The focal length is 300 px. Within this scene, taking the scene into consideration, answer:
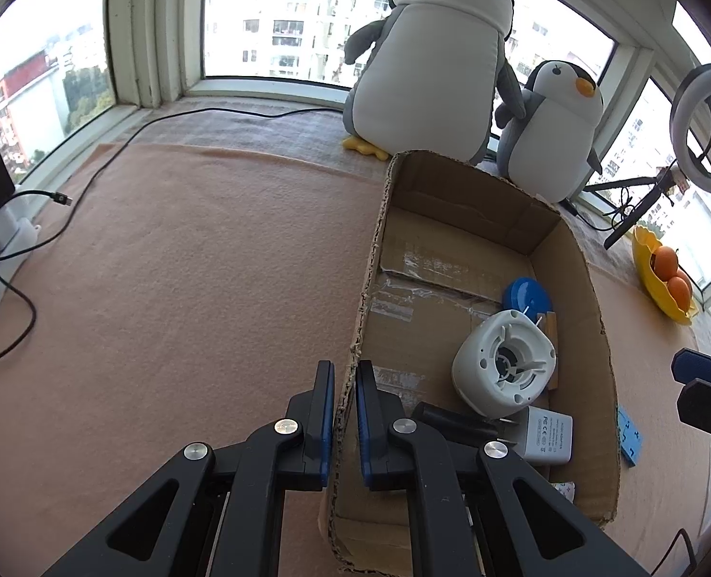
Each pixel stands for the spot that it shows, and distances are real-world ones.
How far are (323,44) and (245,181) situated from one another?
28.5 cm

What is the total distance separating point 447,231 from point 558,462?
0.206 meters

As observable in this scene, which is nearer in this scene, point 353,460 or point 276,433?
point 276,433

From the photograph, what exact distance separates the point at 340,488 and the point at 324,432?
79 millimetres

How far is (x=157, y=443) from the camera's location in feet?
0.392

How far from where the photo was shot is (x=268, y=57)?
34.8 cm

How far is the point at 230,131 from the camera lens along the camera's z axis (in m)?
0.304

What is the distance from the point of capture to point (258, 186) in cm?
24.7

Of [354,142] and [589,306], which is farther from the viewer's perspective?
[354,142]

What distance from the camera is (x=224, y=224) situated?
0.215 metres

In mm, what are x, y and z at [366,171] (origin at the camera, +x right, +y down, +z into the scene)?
(12, -123, 293)

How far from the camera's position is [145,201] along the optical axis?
0.705 feet

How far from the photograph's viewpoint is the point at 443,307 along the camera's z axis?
8.00 inches

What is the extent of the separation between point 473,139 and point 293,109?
0.250 m

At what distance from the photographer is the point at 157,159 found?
0.253m

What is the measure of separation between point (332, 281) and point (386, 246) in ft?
0.167

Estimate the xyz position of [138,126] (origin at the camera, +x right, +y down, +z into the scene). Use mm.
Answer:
(-314, -240, 294)

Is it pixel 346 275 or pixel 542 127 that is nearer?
pixel 346 275

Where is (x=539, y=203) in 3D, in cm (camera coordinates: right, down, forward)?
(16.4, -7.6, 21.8)

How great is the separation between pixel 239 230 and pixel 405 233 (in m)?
0.133

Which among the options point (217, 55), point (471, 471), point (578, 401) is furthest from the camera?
point (217, 55)

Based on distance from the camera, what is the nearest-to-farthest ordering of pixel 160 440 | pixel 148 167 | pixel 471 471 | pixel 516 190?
pixel 471 471 < pixel 160 440 < pixel 516 190 < pixel 148 167

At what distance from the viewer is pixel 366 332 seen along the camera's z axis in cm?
18.2
